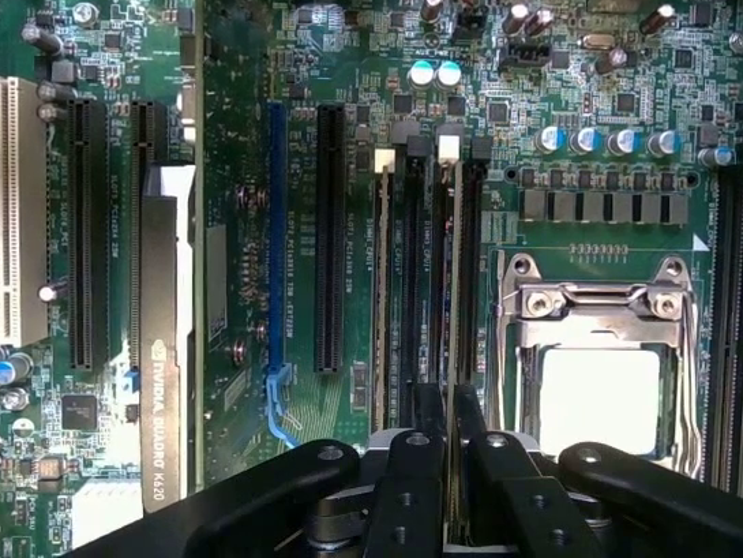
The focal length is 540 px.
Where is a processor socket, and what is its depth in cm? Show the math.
Pixel: (596, 366)
Edge pixels: (517, 364), (695, 365)
Span in pixels = sqrt((695 - 517)^2 + (365 - 364)^2) = 178 px
Real span: about 6.7 cm
Depth = focal length * real span / span in pixels = 540 * 6.7 / 178 = 20.3 cm
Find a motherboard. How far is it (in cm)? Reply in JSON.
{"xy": [378, 81], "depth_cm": 18.6}
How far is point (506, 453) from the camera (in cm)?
10.6
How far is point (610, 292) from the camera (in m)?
0.190
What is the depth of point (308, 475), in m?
0.093
